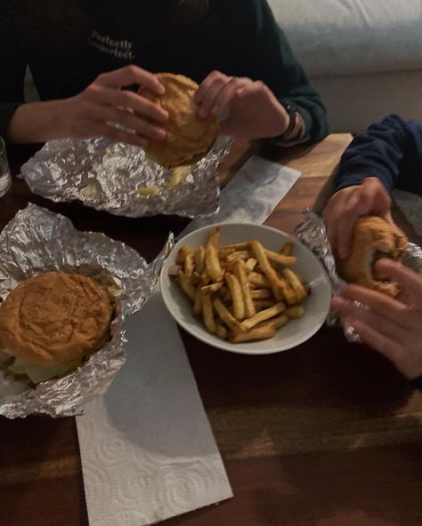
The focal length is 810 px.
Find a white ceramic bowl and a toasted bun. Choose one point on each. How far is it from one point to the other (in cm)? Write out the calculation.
White ceramic bowl: at (271, 243), depth ≈ 100.4 cm
Toasted bun: at (181, 123), depth ≈ 101.2 cm
Gap in the image plane ≈ 18.5 cm
Depth gap = 101.2 - 100.4 = 0.8 cm
Straight-line distance = sqrt(gap in the image plane^2 + depth gap^2) = sqrt(18.5^2 + 0.8^2) = 18.5 cm
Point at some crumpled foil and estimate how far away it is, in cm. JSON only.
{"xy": [124, 179], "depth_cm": 112.9}
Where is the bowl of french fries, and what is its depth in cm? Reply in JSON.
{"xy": [246, 289], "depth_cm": 90.6}
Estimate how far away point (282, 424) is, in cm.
85.7
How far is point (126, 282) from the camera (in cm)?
95.4
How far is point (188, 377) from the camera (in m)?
0.885
